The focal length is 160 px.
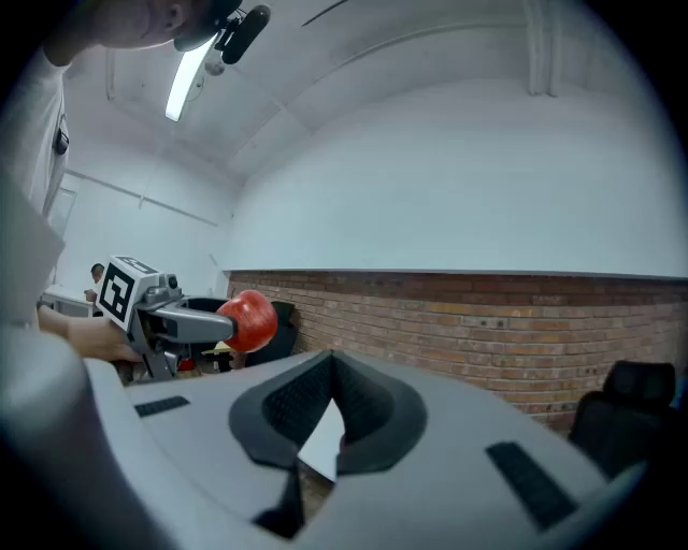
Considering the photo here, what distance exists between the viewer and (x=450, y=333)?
0.69 m

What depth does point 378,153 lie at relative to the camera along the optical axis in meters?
0.98

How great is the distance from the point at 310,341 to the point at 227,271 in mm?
1796

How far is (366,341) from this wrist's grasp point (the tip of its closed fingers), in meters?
0.90

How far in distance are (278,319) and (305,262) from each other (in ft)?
1.59

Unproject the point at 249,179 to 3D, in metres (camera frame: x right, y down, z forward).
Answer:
(-1.542, -1.612, 2.351)

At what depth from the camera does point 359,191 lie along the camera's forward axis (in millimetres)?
994

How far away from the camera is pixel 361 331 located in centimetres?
95.1

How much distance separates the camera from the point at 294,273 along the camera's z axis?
1394 mm

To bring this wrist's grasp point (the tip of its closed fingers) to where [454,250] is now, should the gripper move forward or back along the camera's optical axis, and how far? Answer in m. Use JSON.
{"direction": "forward", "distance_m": 0.534}

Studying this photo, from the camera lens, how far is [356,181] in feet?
3.38

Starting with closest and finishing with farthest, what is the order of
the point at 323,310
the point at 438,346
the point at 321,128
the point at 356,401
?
the point at 356,401
the point at 438,346
the point at 323,310
the point at 321,128

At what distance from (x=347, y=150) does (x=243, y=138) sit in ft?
5.56

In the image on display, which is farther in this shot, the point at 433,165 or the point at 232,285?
the point at 232,285

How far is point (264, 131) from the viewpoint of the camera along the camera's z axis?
5.158ft

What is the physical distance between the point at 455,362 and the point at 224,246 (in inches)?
119.54

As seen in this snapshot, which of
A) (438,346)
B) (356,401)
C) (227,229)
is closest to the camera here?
(356,401)

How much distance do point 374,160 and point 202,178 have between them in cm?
266.7

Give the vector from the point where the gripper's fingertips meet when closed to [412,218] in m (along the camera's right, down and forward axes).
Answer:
(0.379, -0.340, 0.670)

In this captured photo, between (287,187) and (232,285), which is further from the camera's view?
(232,285)

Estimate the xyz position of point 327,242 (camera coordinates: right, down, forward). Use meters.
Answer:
(-0.084, -0.209, 1.054)

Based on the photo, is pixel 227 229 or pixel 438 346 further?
pixel 227 229

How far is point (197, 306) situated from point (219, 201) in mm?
2892

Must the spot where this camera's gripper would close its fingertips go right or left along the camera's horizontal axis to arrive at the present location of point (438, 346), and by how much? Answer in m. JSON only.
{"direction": "right", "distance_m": 0.498}

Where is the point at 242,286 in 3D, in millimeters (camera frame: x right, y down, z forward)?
(-1267, 160, 1927)

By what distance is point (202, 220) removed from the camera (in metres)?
1.98

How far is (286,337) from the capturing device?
109.0 centimetres
